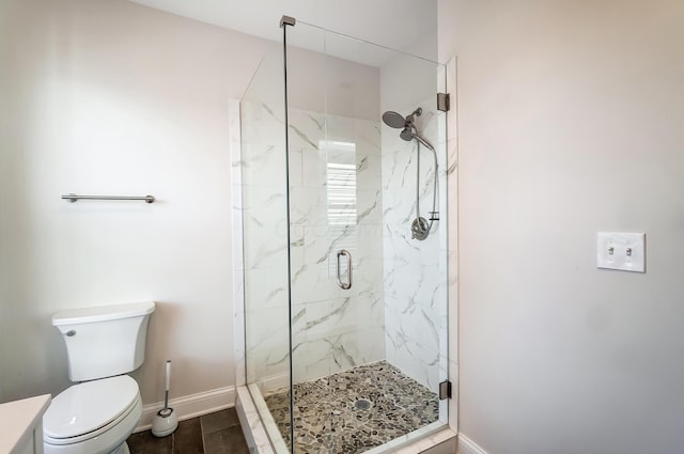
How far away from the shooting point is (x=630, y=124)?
0.98m

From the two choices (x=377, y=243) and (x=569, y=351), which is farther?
(x=377, y=243)

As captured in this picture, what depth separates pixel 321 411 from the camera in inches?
74.5

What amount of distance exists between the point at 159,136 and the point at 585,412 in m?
2.57

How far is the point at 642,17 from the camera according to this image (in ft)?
3.10

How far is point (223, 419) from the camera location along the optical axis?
79.2 inches

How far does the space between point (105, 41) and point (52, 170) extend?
83 centimetres

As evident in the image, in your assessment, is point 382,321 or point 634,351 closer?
point 634,351

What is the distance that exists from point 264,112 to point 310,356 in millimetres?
1567

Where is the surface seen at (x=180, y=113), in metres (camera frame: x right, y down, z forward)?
(-1.07, -0.75, 2.01)

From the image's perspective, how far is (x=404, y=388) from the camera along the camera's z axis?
216 centimetres

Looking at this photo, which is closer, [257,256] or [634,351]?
[634,351]

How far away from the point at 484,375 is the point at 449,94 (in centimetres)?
146

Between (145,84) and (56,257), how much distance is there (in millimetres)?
1154

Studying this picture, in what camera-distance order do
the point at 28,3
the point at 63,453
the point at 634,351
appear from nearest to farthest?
1. the point at 634,351
2. the point at 63,453
3. the point at 28,3

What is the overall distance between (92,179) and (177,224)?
0.52m

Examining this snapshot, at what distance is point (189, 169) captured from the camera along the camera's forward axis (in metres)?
2.04

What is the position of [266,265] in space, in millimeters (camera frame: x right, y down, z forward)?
(-482, 246, 1945)

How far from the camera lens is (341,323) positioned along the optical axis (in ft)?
7.00

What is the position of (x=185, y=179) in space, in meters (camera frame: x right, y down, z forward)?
(-1.05, -0.31, 2.03)

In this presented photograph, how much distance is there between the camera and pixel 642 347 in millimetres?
975

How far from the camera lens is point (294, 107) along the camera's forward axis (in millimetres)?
1815

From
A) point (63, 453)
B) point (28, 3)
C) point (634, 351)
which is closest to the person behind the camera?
point (634, 351)
